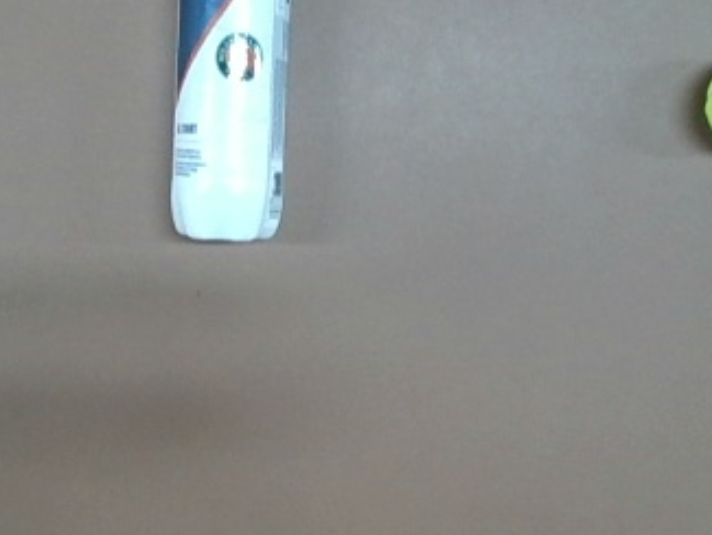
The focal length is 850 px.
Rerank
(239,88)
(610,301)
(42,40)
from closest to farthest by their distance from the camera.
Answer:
(239,88) → (42,40) → (610,301)

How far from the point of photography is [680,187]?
620mm

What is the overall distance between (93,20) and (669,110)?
407 millimetres

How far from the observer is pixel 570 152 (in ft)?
2.010

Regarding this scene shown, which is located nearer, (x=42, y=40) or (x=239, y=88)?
(x=239, y=88)

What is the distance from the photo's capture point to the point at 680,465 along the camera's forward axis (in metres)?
0.648

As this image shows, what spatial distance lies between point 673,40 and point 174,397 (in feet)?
1.425

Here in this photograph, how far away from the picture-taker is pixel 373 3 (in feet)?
1.942

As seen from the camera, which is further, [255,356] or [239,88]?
[255,356]

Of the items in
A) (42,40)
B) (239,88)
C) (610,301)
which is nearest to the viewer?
(239,88)

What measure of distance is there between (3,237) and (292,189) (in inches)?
8.43

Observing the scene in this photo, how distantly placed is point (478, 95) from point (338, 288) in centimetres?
16.7

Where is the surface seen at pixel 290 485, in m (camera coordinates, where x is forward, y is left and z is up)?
(0.634, 0.050, -0.164)

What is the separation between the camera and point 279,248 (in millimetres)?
611

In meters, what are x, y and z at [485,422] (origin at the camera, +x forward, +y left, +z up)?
(0.635, -0.094, -0.114)

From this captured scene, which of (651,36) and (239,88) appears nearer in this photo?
(239,88)

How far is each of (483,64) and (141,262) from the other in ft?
0.917

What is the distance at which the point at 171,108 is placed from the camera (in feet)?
1.946

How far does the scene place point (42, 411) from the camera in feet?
2.020

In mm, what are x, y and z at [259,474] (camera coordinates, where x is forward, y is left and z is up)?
(632, 73, -156)

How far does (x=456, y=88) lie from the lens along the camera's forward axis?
0.603m

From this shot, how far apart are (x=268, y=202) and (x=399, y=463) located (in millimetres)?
225

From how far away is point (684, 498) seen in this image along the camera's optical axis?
652 millimetres
